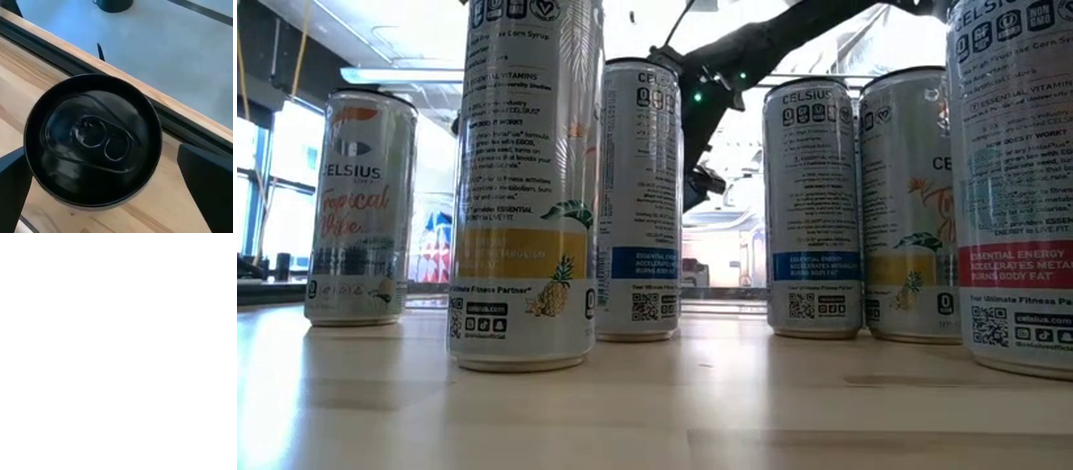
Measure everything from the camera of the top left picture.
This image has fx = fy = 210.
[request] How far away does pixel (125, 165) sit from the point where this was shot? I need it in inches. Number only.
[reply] 3
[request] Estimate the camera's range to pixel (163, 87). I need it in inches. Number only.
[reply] 51
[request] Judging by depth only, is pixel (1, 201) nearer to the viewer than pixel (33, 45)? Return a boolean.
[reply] True
